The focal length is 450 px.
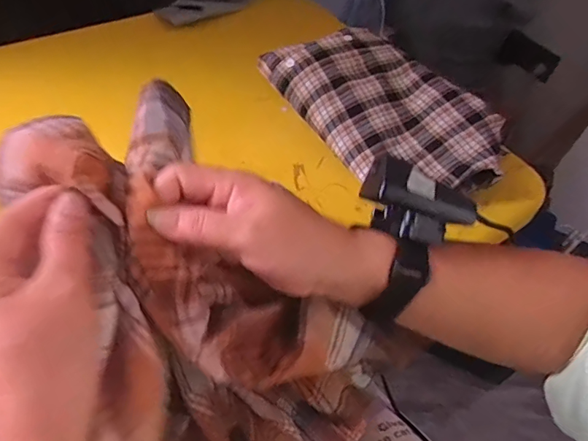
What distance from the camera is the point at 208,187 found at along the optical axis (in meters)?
0.258

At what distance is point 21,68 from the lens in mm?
638

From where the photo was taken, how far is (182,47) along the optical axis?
71.1cm

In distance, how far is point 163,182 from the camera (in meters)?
0.255

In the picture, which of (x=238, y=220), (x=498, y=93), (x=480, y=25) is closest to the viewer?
(x=238, y=220)

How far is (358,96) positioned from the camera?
1.795 ft

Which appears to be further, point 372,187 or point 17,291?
point 372,187

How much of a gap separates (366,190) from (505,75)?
127.4 centimetres

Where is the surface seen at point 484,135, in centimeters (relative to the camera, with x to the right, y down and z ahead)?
(21.9, -9.8, 51.4)

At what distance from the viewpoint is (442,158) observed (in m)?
0.508

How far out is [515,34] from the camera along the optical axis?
1.197 m

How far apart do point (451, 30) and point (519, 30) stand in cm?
18.3

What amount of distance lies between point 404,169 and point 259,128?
13.97 inches

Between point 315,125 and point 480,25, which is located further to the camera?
point 480,25

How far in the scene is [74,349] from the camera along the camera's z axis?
0.669 feet

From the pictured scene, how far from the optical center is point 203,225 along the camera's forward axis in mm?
245

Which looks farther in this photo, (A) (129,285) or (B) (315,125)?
(B) (315,125)

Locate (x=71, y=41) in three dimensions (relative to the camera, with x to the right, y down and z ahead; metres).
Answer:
(-0.327, -0.262, 0.659)

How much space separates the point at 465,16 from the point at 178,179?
47.91 inches

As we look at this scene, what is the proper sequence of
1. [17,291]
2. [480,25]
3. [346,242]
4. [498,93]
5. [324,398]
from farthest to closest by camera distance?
[498,93] > [480,25] > [324,398] > [346,242] > [17,291]

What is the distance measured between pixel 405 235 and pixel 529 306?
11.0 cm

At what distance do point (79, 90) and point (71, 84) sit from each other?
1.3cm

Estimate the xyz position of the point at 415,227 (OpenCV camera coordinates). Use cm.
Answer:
(7.3, 0.4, 26.9)
